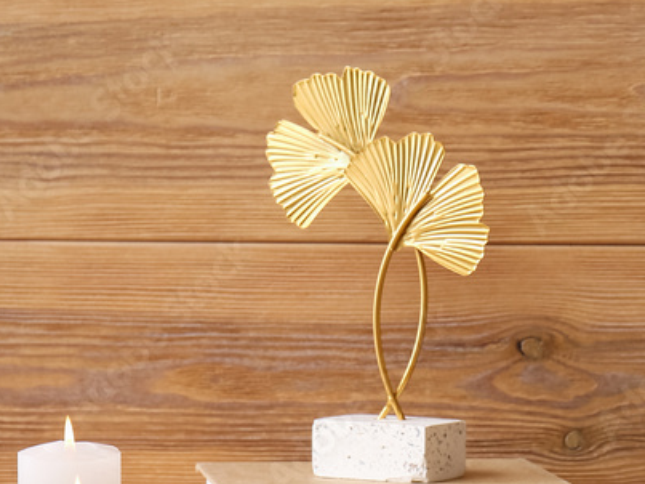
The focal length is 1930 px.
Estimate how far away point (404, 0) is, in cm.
105.8
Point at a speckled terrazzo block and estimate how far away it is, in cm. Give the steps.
Position in the image: (388, 447)
Endpoints: (311, 446), (464, 451)
Apparent span = sqrt((464 - 311)^2 + (451 - 446)^2) = 153 px
True span: about 7.6 cm
Distance = focal length * true span / apparent span = 1930 * 7.6 / 153 = 95.9 cm
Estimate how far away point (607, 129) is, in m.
1.062
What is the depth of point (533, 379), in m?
1.072
